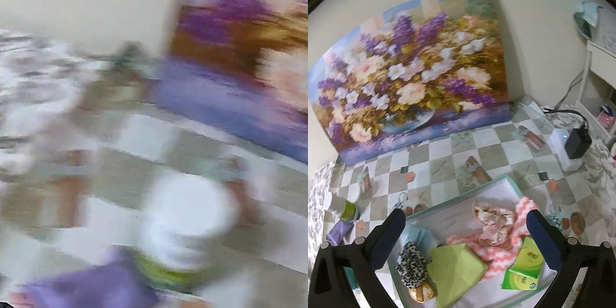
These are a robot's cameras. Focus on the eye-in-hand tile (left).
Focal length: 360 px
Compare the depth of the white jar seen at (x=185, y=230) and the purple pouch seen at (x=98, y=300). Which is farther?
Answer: The purple pouch.
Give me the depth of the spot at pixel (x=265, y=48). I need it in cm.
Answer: ~36.3 cm.
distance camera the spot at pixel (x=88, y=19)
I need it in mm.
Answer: ~501 mm.
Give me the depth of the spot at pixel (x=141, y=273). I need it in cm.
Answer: ~28.3 cm.
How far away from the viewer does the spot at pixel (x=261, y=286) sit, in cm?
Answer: ~30.3 cm.
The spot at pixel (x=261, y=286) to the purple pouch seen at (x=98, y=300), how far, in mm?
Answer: ~152 mm.
